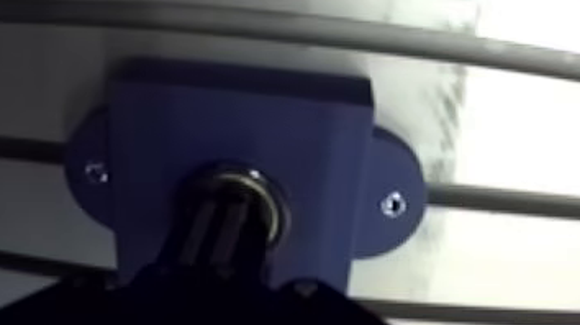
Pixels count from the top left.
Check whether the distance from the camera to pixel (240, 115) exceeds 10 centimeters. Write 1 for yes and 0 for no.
1
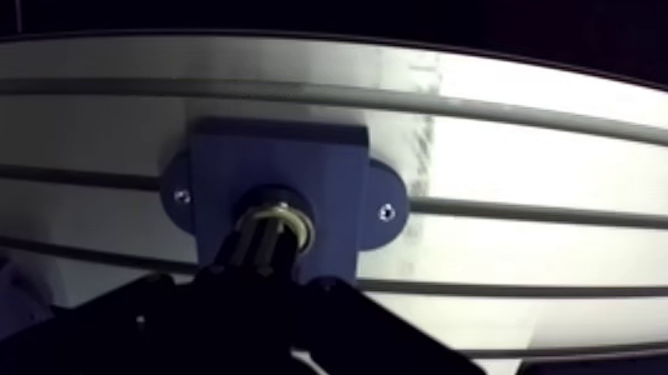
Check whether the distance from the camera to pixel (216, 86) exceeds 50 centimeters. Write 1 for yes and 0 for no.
0
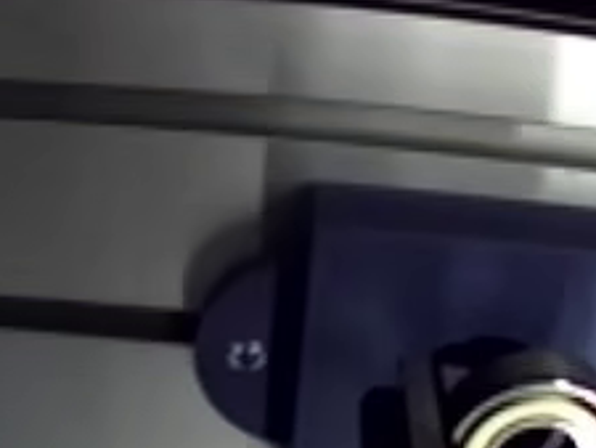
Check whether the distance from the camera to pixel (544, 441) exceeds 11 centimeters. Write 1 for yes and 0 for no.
1
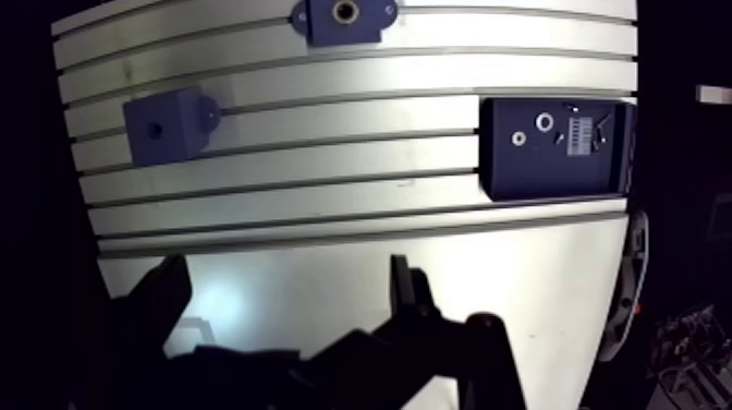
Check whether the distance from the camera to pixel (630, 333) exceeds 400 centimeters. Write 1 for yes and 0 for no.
0
